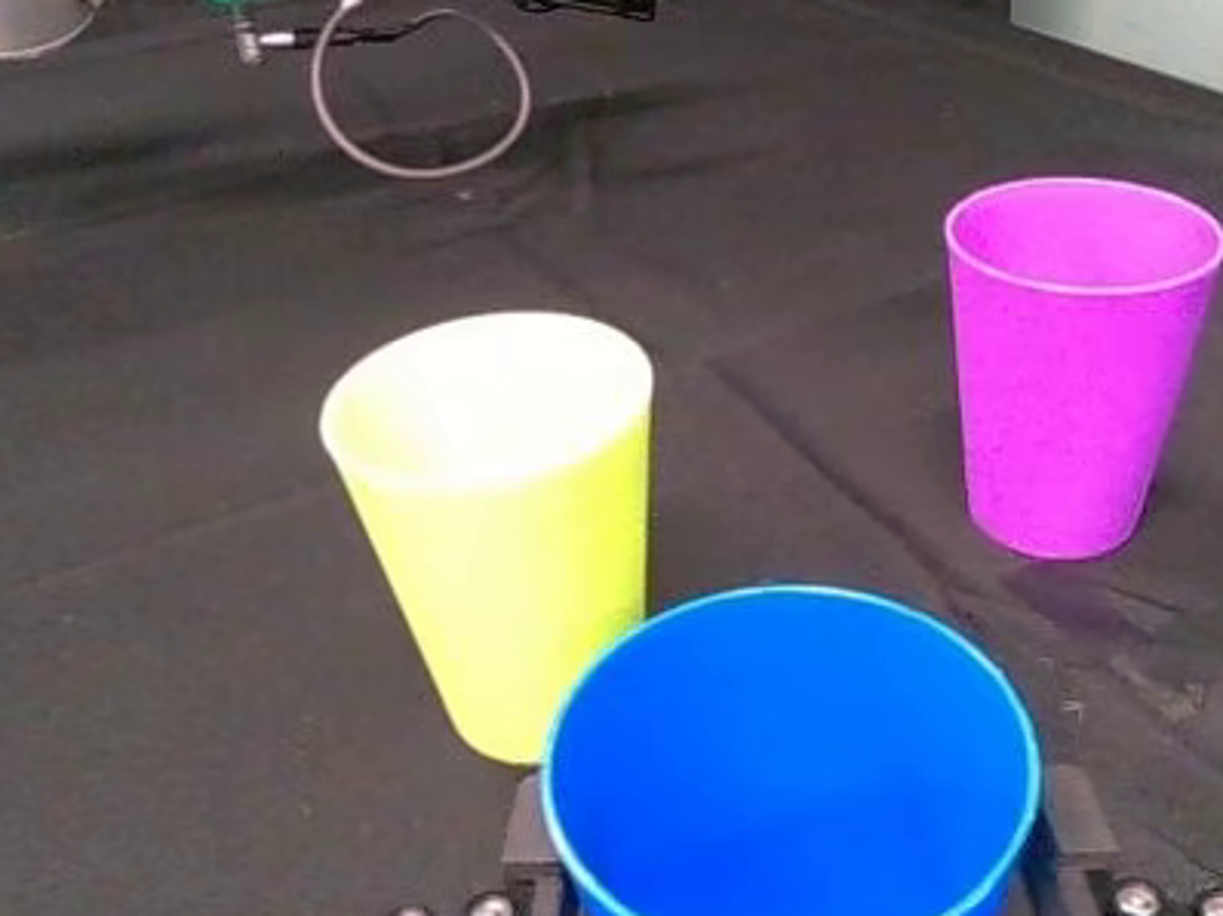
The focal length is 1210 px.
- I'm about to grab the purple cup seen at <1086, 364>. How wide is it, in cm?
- It's about 5.3 cm across.
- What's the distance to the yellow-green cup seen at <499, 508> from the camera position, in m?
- Looks like 0.211 m.
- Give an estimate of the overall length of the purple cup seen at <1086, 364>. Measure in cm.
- About 9.5 cm.
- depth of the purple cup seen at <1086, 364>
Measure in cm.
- It's about 26.6 cm away.
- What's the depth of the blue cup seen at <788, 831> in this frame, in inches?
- Approximately 7.4 in.
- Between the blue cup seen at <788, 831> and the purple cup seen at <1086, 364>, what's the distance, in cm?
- They're about 13.0 cm apart.
